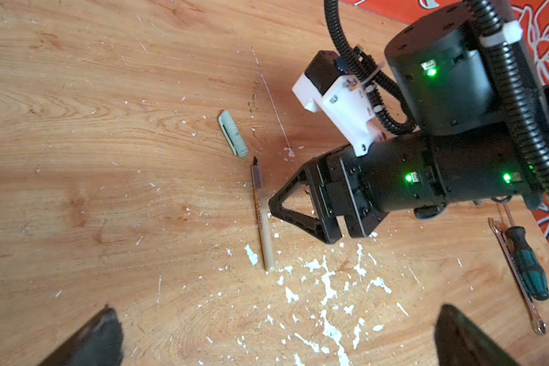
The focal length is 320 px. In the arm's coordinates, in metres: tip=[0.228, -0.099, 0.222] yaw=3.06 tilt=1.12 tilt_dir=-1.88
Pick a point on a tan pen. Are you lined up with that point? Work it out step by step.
Tan pen: at (257, 176)
Spot straight below the gripper: (152, 358)
Error right in the picture ~ 0.084 m
Error up in the picture ~ 0.172 m
Picture right, in the arm's axes = (cos(yaw), sin(yaw)) = (cos(3.06), sin(3.06)) = (-0.997, 0.082)
Picture up, in the arm's axes = (-sin(yaw), cos(yaw)) = (-0.082, -0.997)
Move = error right * picture right + error up * picture up = 0.084 * (-0.997, 0.082) + 0.172 * (-0.082, -0.997) = (-0.098, -0.165) m
Target = tip + move = (0.228, -0.099) + (-0.098, -0.165) = (0.130, -0.264) m
Length of the move = sqrt((-0.098)**2 + (-0.165)**2) = 0.192 m
Lined up (within 0.02 m)? 0.192 >= 0.02, so no
